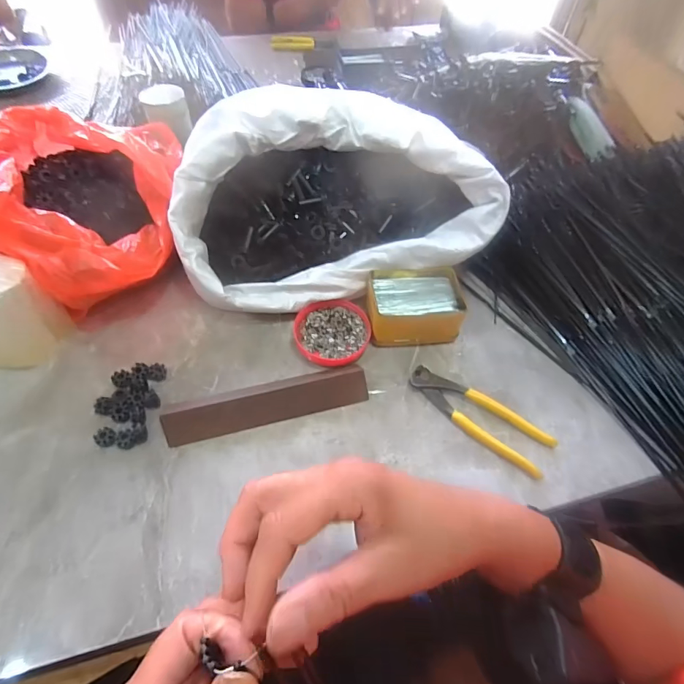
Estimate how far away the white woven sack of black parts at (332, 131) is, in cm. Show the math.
Edge pixels: (171, 197), (511, 197)
Actual size ≈ 42.1 cm
Apparent size = 511 - 171 = 340 px
Focal length ≈ 410 px
Distance from the camera = focal length * actual size / apparent size = 410 * 42.1 / 340 = 50.8 cm
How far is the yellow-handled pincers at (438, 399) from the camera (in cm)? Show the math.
Edge pixels: (410, 384), (539, 470)
Actual size ≈ 17.1 cm
Apparent size = sqrt((539 - 410)^2 + (470 - 384)^2) = 155 px
Distance from the camera = focal length * actual size / apparent size = 410 * 17.1 / 155 = 45.2 cm
